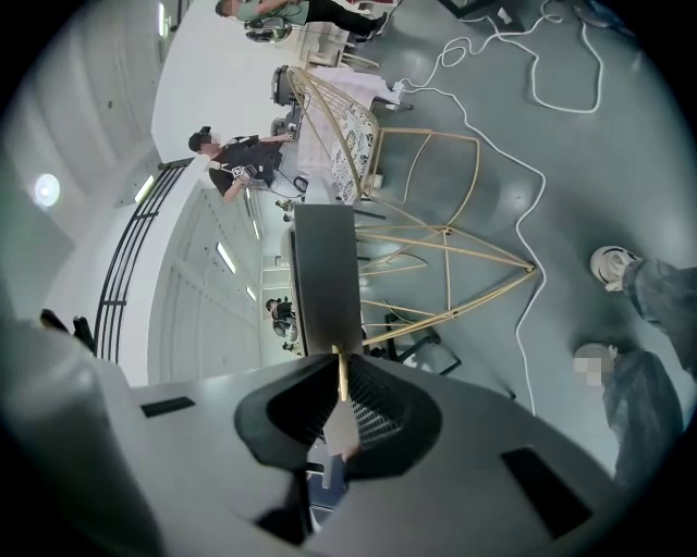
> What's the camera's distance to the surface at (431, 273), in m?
0.835 m.
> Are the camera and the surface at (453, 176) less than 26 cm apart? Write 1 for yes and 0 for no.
0
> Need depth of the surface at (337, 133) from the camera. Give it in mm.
309 mm.
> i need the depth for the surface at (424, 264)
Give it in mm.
887 mm.
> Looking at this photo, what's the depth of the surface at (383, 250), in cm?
131.8 cm.
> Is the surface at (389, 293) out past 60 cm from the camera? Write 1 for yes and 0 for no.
1
